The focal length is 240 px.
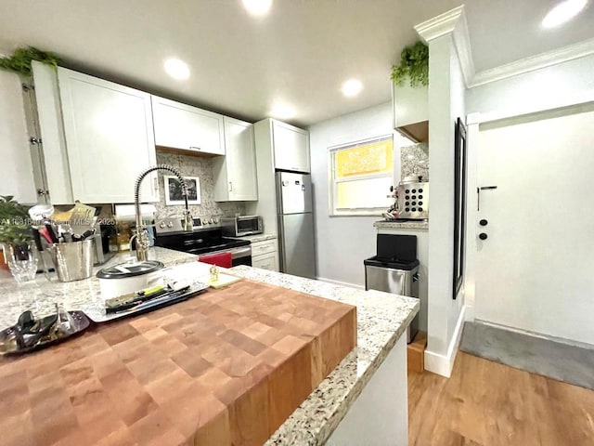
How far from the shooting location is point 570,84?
1.88 m

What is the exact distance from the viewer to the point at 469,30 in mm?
1633

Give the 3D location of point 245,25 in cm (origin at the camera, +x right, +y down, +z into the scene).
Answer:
(-34, -129, 158)

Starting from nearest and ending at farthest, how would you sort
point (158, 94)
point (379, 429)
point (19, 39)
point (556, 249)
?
point (379, 429)
point (19, 39)
point (556, 249)
point (158, 94)

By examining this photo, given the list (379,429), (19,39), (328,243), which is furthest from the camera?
(328,243)

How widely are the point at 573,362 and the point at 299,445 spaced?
8.45ft

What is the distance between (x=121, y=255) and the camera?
199 cm

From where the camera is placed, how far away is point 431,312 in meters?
1.74

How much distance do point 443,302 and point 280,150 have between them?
2.45 meters

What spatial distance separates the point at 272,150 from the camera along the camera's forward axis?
307 centimetres

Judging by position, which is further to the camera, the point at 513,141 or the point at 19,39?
the point at 513,141

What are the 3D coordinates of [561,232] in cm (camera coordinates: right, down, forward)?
(220, 8, 200)

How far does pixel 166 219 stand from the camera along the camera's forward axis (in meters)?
2.67

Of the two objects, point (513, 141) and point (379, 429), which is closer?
point (379, 429)

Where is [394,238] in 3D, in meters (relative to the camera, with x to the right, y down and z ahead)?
(0.85, 0.13, 2.10)

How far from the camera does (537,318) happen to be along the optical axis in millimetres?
2135

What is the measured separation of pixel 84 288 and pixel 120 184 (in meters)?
1.37

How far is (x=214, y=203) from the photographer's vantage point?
319cm

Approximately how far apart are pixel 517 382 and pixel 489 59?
2.42m

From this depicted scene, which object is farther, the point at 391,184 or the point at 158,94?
the point at 391,184

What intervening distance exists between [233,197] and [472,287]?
9.19 feet

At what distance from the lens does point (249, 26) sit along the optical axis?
5.22ft

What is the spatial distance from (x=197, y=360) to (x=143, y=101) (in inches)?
101
